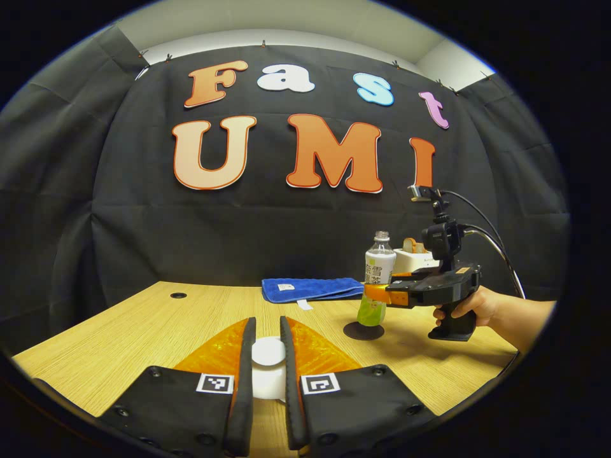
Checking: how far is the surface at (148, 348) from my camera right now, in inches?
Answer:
Depth: 8.8 inches.
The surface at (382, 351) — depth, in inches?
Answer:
Its depth is about 11.9 inches.
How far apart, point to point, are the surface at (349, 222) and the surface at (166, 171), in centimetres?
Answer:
~68.4 centimetres
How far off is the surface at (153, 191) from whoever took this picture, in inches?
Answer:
Somewhere near 22.0 inches.
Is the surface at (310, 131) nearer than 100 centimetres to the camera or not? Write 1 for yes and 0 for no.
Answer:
1
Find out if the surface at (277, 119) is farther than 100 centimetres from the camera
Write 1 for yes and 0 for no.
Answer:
0
